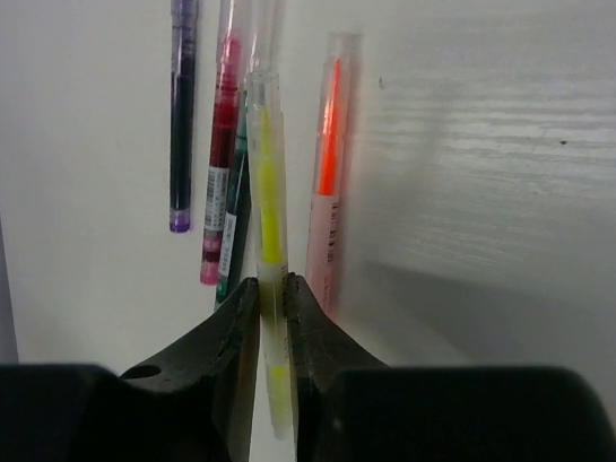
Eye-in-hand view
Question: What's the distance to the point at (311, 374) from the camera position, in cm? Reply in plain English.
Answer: The depth is 7.2 centimeters.

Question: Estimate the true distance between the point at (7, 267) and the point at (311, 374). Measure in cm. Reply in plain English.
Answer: It's about 51.8 centimeters.

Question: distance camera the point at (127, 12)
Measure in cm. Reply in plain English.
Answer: It's about 23.2 centimeters away.

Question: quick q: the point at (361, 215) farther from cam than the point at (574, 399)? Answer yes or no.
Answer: Yes.

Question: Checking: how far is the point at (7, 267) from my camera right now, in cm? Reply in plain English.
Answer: That's 47.1 centimeters.

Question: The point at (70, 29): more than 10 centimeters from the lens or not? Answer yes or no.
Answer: Yes.

